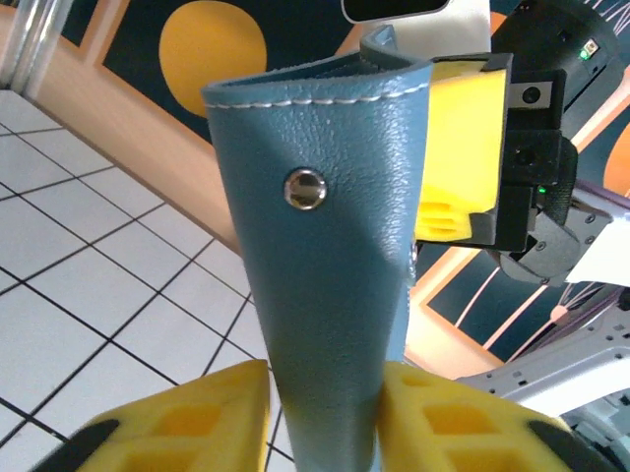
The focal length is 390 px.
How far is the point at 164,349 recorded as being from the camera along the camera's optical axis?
1.379ft

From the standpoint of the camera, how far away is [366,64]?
8.0 centimetres

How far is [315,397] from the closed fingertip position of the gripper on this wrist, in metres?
0.01

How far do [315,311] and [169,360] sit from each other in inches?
15.53

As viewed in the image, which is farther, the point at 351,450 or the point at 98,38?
the point at 98,38

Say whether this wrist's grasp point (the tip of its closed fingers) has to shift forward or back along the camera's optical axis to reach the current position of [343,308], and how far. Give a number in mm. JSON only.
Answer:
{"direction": "back", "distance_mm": 24}

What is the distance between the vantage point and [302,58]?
1.984 ft

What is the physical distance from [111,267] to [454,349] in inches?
23.95

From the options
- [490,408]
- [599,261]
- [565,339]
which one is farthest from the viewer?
[565,339]

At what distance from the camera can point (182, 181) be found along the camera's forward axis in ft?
2.28

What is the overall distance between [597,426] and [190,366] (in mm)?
528

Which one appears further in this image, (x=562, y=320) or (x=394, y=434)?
(x=562, y=320)

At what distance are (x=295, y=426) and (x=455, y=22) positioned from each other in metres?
0.15

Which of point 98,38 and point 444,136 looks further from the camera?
point 98,38

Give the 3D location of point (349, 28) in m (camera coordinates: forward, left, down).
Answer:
(0.581, -0.055, -0.316)

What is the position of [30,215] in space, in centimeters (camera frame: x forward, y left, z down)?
(44.4, 32.6, -2.6)

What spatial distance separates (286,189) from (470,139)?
0.168 feet

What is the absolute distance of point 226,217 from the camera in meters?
0.71

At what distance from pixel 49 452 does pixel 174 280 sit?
0.25m

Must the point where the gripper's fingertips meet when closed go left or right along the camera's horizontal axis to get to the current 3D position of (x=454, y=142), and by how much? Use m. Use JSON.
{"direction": "right", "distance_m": 0.030}

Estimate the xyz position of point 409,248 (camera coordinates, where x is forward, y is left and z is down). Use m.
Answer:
(0.068, -0.017, 0.002)

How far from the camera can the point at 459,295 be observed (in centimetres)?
70.5

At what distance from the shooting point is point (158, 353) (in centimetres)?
41.3

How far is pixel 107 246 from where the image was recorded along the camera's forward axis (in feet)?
1.59

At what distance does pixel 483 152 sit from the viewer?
9.0 centimetres

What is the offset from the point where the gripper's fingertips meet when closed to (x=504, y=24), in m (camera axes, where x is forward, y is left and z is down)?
(0.113, -0.101, -0.149)

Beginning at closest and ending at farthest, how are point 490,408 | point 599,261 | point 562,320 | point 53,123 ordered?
point 490,408 < point 599,261 < point 53,123 < point 562,320
